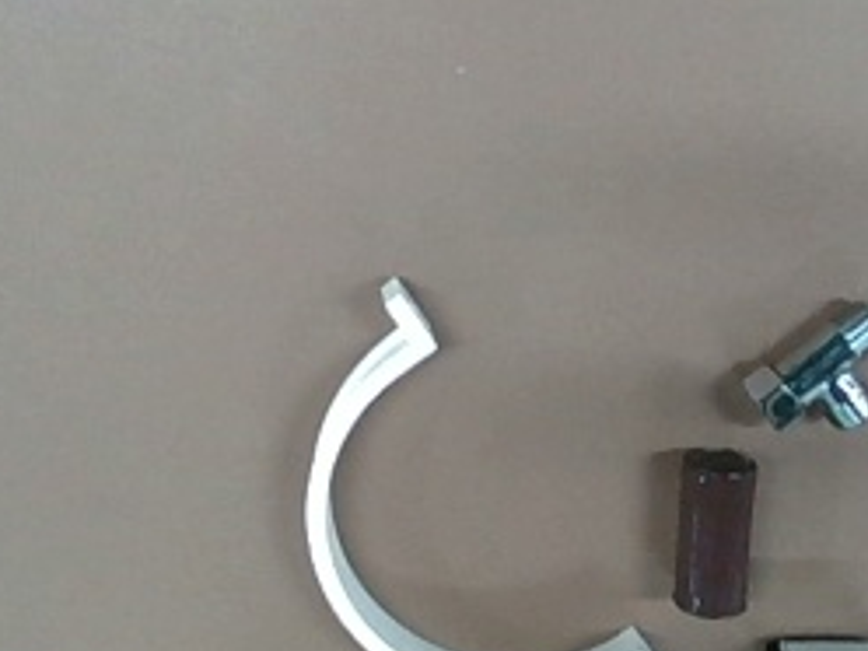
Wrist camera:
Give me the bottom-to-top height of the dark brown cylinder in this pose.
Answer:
2.1 cm.
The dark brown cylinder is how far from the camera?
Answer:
52.8 cm.
